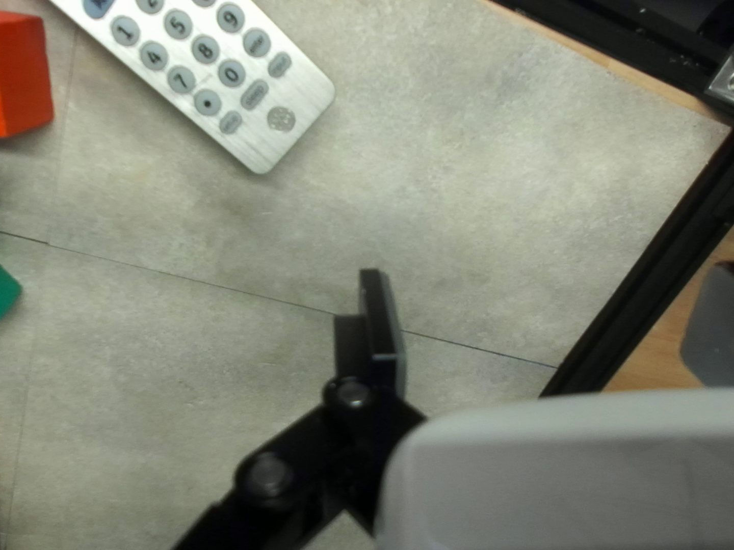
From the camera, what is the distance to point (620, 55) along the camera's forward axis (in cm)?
24.4

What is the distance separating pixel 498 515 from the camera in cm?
6.8

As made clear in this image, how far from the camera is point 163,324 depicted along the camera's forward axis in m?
0.283

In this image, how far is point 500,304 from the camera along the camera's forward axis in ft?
1.016

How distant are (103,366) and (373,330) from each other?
8.80 inches

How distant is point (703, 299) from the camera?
14.9cm

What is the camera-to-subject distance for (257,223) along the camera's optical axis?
261 millimetres

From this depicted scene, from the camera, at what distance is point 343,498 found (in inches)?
4.27

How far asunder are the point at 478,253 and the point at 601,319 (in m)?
0.092

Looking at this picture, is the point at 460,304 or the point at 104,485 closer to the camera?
the point at 460,304

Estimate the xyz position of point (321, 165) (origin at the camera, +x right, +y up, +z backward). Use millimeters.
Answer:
(-21, 50, -251)

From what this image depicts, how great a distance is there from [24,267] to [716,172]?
335 millimetres

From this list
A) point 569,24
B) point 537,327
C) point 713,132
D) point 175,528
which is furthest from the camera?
point 175,528

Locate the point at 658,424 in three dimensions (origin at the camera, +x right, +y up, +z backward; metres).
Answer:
(0.041, -0.021, -0.079)

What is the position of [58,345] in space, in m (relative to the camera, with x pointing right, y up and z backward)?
(-0.161, -0.037, -0.279)

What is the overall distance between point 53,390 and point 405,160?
22.6 cm

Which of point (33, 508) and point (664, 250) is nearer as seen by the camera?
point (664, 250)

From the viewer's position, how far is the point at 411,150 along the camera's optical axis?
25.4 centimetres

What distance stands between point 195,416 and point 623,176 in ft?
0.874

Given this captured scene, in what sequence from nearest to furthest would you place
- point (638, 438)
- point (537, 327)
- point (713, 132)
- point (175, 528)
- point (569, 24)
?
point (638, 438), point (569, 24), point (713, 132), point (537, 327), point (175, 528)

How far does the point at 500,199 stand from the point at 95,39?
19.1 cm

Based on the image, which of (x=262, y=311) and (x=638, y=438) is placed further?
(x=262, y=311)

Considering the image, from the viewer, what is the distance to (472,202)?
10.74 inches
